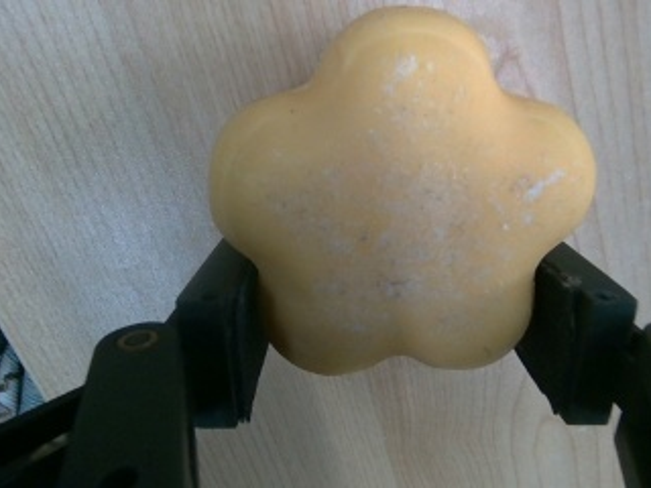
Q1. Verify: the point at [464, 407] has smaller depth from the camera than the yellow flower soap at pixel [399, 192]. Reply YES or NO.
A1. NO

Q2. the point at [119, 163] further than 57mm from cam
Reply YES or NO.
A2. YES

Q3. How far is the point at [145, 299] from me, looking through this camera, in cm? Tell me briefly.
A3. Looking through the camera, the point at [145, 299] is about 10.8cm away.

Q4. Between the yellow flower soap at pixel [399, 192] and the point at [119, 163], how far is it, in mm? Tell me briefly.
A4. The point at [119, 163] and the yellow flower soap at pixel [399, 192] are 65mm apart.

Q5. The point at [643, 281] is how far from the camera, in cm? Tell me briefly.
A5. From the lens, the point at [643, 281] is about 10.6cm away.

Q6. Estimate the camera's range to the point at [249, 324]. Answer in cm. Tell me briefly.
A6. The point at [249, 324] has a depth from the camera of 7.4cm.

